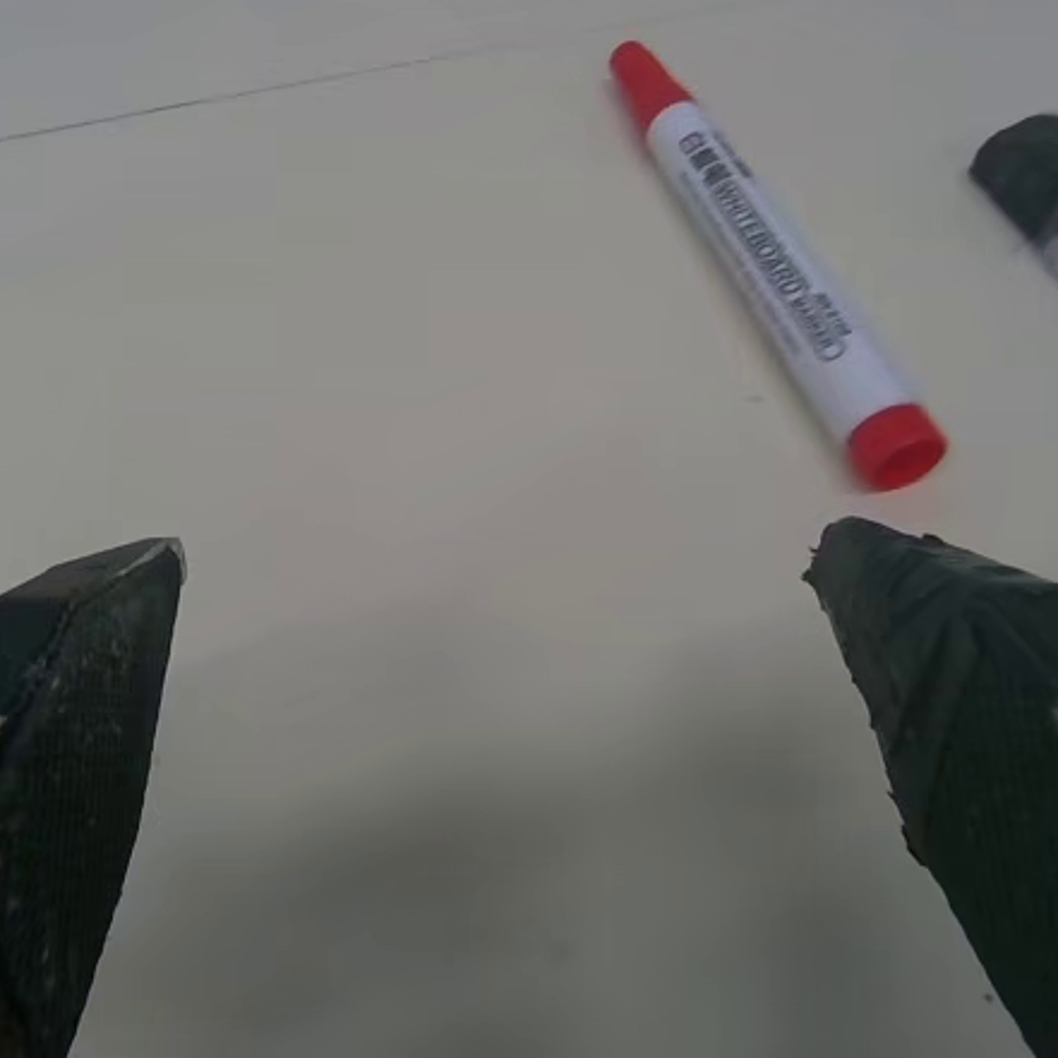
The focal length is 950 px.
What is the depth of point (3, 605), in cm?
7.6
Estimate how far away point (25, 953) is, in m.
0.06
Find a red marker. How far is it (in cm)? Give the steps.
Location: (864, 399)
Edges: (734, 285), (802, 240)
Span in the image = sqrt((802 - 734)^2 + (285 - 240)^2) = 82 px
Real span: about 1.5 cm
Depth = focal length * real span / span in the image = 950 * 1.5 / 82 = 17.4 cm
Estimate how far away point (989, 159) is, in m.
0.20
